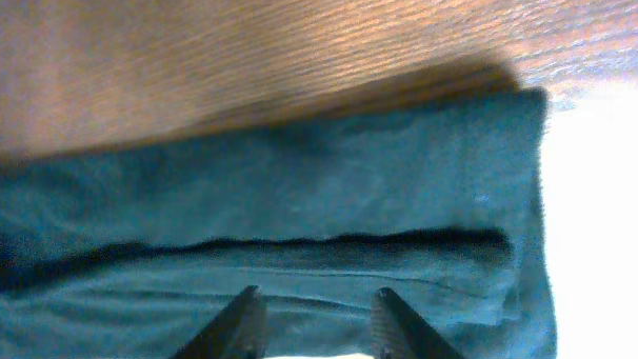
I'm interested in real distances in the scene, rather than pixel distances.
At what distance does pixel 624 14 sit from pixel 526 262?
0.314 ft

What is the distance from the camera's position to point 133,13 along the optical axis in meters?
0.160

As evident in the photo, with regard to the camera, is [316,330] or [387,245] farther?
[316,330]

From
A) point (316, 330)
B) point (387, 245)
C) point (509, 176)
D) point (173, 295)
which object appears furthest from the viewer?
point (173, 295)

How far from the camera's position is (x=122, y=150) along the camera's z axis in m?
0.187

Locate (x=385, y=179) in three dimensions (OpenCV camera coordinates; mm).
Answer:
(29, 0, 149)

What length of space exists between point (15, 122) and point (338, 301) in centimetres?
21.9

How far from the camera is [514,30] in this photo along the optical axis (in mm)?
121

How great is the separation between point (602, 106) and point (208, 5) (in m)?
0.160

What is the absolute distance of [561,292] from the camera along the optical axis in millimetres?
145

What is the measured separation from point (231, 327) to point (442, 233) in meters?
0.111

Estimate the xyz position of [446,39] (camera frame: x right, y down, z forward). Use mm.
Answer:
(48, -53, 128)

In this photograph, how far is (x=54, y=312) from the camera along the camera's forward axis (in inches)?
9.62

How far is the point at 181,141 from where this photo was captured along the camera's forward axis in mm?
174

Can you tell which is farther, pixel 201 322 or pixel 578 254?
pixel 201 322

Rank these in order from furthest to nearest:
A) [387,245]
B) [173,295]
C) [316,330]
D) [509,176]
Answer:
[173,295]
[316,330]
[387,245]
[509,176]

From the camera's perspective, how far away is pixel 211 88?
0.528ft

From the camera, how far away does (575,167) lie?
129mm

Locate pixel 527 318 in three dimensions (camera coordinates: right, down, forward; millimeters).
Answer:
(93, 62, 151)

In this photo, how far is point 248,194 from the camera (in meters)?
0.172

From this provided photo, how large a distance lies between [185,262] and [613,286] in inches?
8.01

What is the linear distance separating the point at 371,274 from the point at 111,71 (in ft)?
0.544
